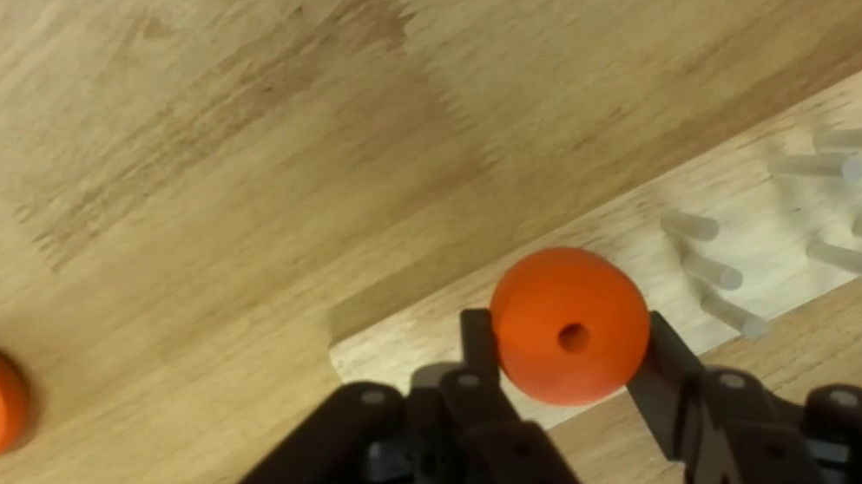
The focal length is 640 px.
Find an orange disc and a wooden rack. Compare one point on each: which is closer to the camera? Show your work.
Orange disc: at (554, 292), depth ≈ 14.7 cm
Wooden rack: at (398, 336), depth ≈ 18.9 cm
Comparison: 14.7 < 18.9
Closer: orange disc
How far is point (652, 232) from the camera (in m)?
0.182
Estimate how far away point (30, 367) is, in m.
0.204
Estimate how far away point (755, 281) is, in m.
0.184
